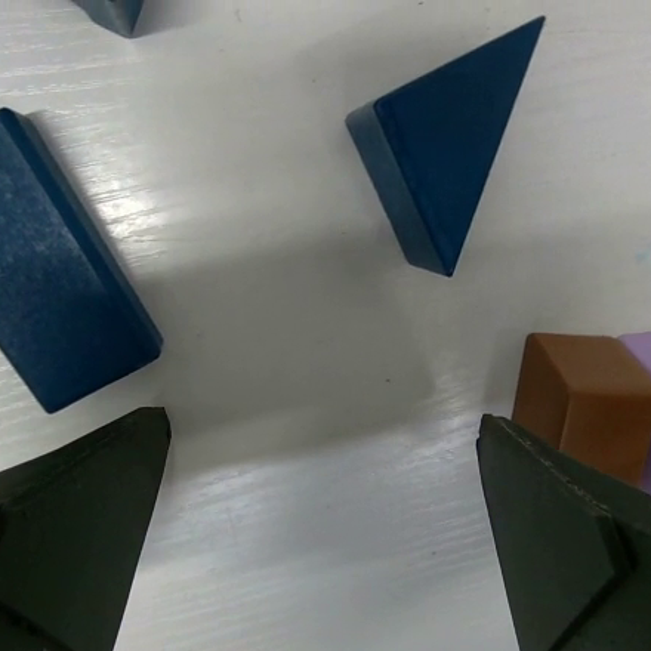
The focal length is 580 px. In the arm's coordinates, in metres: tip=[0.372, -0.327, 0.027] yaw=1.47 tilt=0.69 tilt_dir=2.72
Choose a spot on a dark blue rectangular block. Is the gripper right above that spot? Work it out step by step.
Dark blue rectangular block: pixel (19, 255)
Where the gripper would land: (309, 411)
Gap right in the image ≈ -0.064 m
Gap up in the image ≈ 0.045 m
Image right, in the arm's axes = (cos(yaw), sin(yaw)) = (cos(1.47), sin(1.47)) = (0.101, 0.995)
Image up, in the arm's axes = (-sin(yaw), cos(yaw)) = (-0.995, 0.101)
Move = gap right · image right + gap up · image up = -0.064 · (0.101, 0.995) + 0.045 · (-0.995, 0.101) = (-0.051, -0.059) m
Goal = tip + move = (0.372, -0.327) + (-0.051, -0.059) = (0.321, -0.386) m
Distance to move = √((-0.051)² + (-0.059)²) = 0.078 m
Lined up (within 0.02 m)? 0.078 ≥ 0.02, so no
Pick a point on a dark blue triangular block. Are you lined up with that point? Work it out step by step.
Dark blue triangular block: pixel (449, 141)
Where the gripper would land: (309, 411)
Gap right in the image ≈ 0.024 m
Gap up in the image ≈ 0.068 m
Image right, in the arm's axes = (cos(yaw), sin(yaw)) = (cos(1.47), sin(1.47)) = (0.101, 0.995)
Image up, in the arm's axes = (-sin(yaw), cos(yaw)) = (-0.995, 0.101)
Move = gap right · image right + gap up · image up = 0.024 · (0.101, 0.995) + 0.068 · (-0.995, 0.101) = (-0.065, 0.031) m
Goal = tip + move = (0.372, -0.327) + (-0.065, 0.031) = (0.307, -0.296) m
Distance to move = √((-0.065)² + 0.031²) = 0.072 m
Lined up (within 0.02 m)? 0.072 ≥ 0.02, so no
